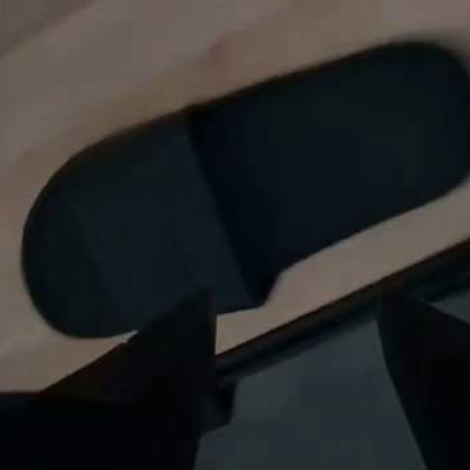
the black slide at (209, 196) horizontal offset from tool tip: Left 1.3 in.
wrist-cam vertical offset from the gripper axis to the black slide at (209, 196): Up 0.4 in.
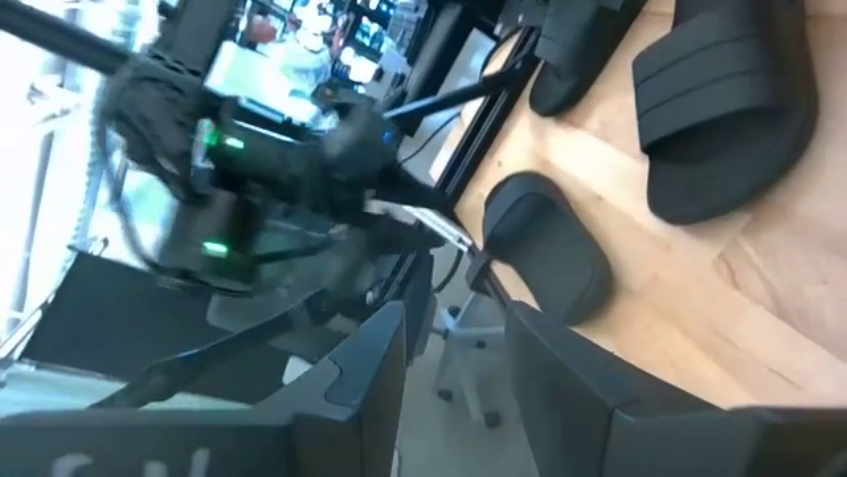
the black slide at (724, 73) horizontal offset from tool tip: Right 7.6 in.
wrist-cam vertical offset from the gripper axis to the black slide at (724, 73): Up 2.4 in.
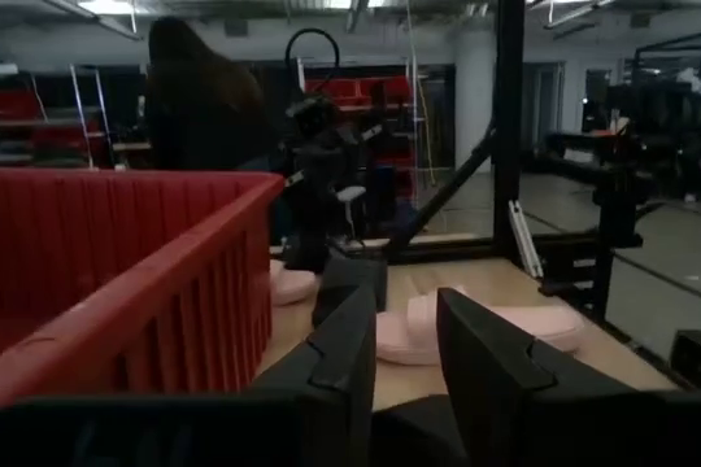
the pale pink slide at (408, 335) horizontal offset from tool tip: Right 1.4 in.
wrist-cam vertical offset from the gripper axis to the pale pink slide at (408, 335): Down 9.2 in.
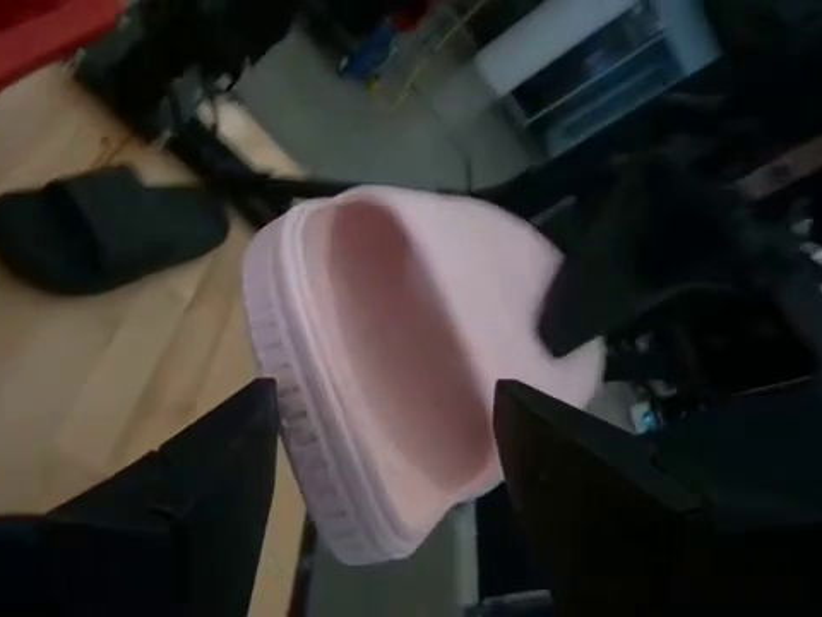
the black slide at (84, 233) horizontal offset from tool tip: Left 8.7 in.
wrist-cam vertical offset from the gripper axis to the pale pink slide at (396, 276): Up 0.6 in.
